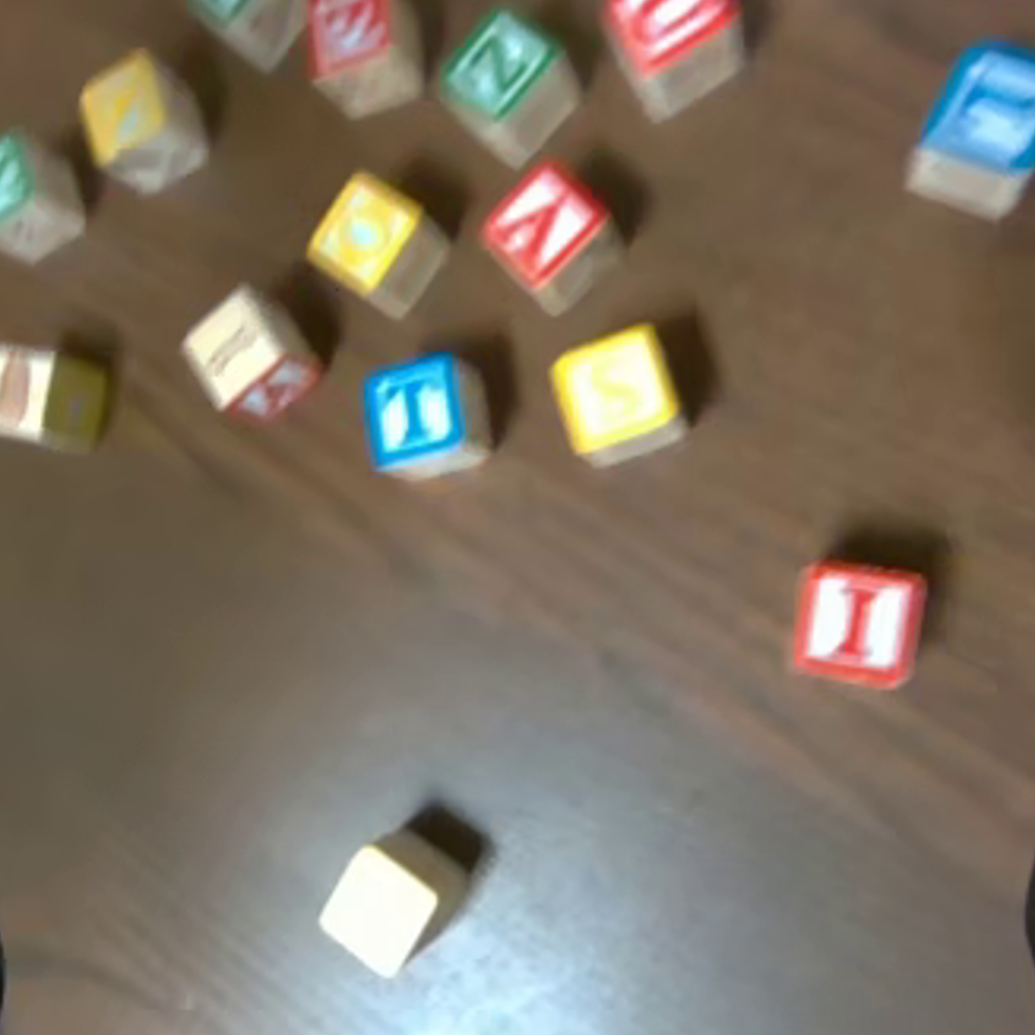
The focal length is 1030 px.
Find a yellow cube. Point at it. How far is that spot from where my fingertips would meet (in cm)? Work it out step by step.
Where the fingertips would meet: at (478, 938), depth ~ 9.5 cm
Yellow cube: at (612, 387), depth ~ 30.4 cm
Forward = object depth - fingertip depth = 30.4 - 9.5 = 20.9 cm
Right of the fingertips ~ 3.9 cm
Down from the fingertips ~ -8.6 cm
Straight-line distance = sqrt(forward**2 + right**2 + down**2) = sqrt(20.9**2 + 3.9**2 + (-8.6)**2) = 22.9 cm
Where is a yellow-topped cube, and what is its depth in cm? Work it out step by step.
Pixel: (381, 248)
Edge pixels: (329, 210), (429, 277)
Apparent size = sqrt((429 - 329)**2 + (277 - 210)**2) = 120 px
Physical size ~ 3.9 cm
Depth = focal length * physical size / apparent size = 1030 * 3.9 / 120 = 33.5 cm
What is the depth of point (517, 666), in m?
0.34
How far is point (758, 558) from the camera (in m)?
0.32
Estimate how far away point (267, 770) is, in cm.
36.8
